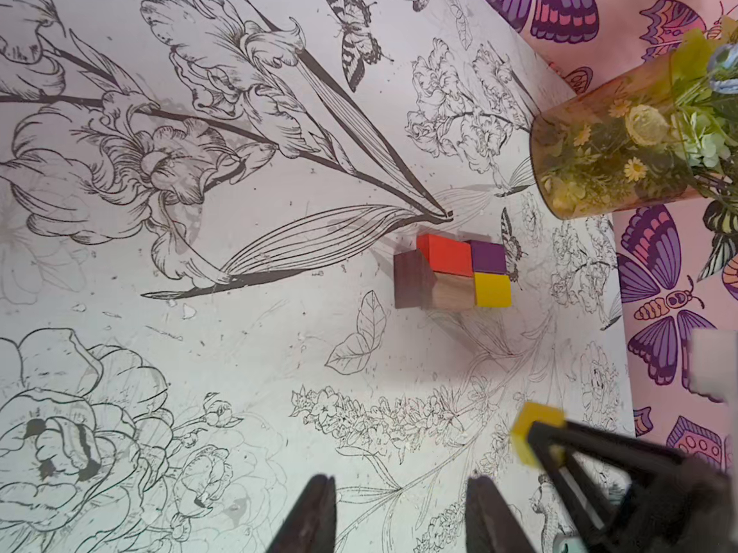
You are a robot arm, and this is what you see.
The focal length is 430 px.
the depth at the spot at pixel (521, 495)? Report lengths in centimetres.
Roughly 43.4 cm.
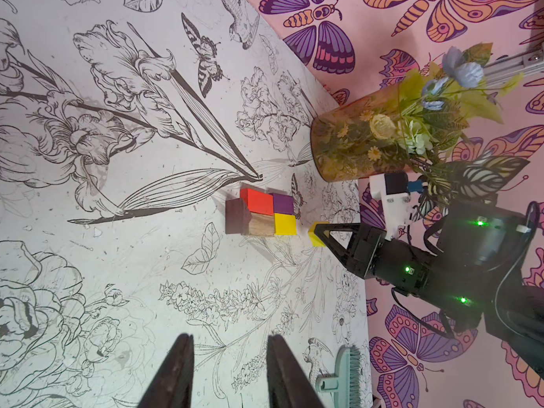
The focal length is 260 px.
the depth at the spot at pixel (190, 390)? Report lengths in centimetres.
Roughly 8.8 cm.
